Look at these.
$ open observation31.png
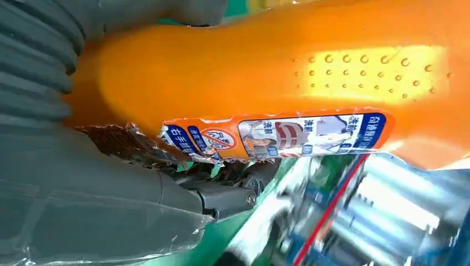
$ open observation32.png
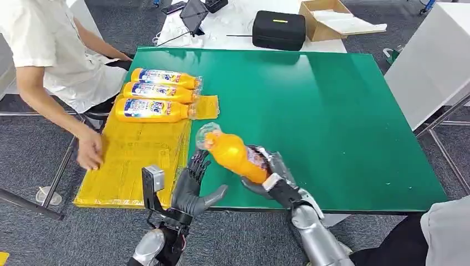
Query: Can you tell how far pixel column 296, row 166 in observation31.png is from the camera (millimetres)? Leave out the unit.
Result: 890
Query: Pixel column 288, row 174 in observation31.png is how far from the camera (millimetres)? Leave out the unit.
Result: 901
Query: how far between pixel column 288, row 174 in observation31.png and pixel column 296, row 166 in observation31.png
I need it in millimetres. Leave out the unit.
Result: 45
